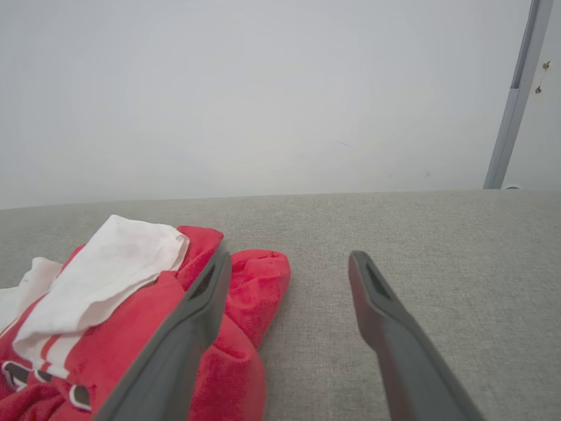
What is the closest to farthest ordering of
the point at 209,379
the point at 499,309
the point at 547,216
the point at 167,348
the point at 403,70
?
1. the point at 167,348
2. the point at 209,379
3. the point at 499,309
4. the point at 547,216
5. the point at 403,70

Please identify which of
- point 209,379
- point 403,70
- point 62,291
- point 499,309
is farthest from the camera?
point 403,70

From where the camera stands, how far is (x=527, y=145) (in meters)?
0.469

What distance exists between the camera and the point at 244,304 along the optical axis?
157mm

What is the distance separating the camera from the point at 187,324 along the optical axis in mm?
73

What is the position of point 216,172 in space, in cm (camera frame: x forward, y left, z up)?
(52.6, 11.7, 6.9)

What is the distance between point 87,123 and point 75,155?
0.256 ft

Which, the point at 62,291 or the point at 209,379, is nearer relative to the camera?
the point at 209,379

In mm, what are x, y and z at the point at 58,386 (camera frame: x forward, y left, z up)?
(121, 97, -77)

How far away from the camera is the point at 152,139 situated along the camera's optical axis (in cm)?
50.9

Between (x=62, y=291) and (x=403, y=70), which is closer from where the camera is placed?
(x=62, y=291)

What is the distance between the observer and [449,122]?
43.9 centimetres

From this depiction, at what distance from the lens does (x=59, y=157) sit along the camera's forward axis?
0.549 meters

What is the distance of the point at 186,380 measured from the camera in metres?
0.067

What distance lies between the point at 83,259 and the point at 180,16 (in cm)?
38.9

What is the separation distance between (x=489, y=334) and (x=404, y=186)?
0.352 m

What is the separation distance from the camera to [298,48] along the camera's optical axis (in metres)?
0.415

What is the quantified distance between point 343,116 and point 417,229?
9.85 inches

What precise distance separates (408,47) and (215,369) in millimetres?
460

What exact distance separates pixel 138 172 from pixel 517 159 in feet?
2.232

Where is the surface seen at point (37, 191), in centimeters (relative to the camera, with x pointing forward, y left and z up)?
(59.3, 51.2, 4.0)

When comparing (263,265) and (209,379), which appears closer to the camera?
(209,379)

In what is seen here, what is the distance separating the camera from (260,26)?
16.00 inches
